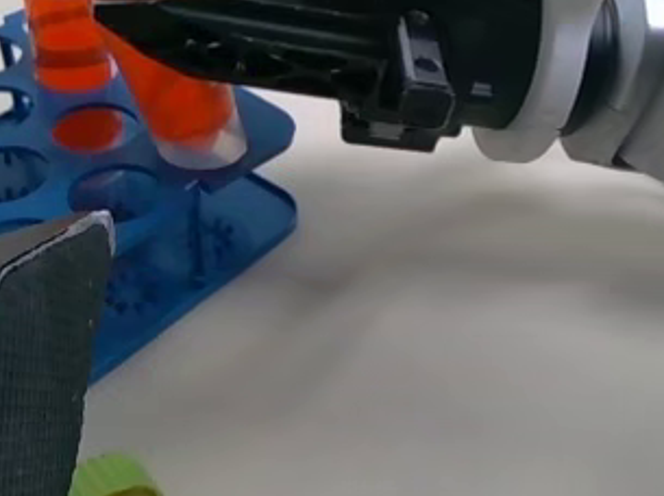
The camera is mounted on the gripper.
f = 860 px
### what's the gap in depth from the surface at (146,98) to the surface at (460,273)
Approximately 5.1 cm.

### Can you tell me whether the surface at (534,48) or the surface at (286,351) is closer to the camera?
The surface at (534,48).

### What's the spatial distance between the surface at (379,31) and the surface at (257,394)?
Approximately 10.9 cm.

